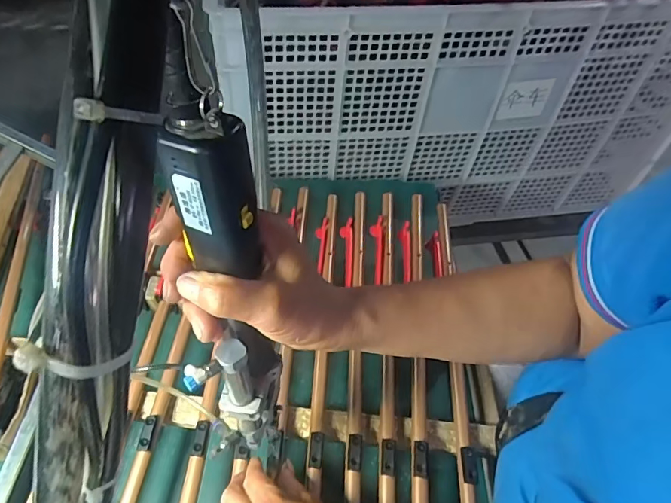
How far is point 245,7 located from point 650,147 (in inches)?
45.82

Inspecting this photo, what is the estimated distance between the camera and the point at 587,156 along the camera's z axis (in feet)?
3.615

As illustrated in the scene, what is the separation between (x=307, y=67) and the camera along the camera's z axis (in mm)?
783

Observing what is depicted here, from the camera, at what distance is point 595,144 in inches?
42.35

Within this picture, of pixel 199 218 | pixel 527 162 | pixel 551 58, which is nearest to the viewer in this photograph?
pixel 199 218

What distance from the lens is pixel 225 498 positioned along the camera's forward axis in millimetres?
412

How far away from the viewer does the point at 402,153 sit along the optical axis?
0.963m

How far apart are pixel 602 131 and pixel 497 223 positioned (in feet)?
1.035

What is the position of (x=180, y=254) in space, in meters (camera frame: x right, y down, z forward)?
(-0.094, 0.002, 0.273)

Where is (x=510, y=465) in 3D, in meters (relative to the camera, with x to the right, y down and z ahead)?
(0.153, 0.188, 0.412)

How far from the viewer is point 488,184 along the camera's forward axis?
110.1cm

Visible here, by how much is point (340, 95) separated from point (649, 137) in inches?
29.89

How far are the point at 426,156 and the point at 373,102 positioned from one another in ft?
0.616

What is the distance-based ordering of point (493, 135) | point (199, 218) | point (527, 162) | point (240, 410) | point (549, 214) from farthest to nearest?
1. point (549, 214)
2. point (527, 162)
3. point (493, 135)
4. point (240, 410)
5. point (199, 218)

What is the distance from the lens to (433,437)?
513mm

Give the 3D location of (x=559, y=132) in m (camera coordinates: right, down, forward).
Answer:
(0.475, -0.255, 1.012)

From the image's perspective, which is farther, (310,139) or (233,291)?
(310,139)

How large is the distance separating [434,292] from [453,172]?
758mm

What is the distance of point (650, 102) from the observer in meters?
1.011

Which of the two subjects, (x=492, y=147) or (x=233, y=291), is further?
(x=492, y=147)

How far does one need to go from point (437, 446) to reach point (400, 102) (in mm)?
603

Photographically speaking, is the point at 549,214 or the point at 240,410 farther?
the point at 549,214

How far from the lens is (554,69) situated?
875mm
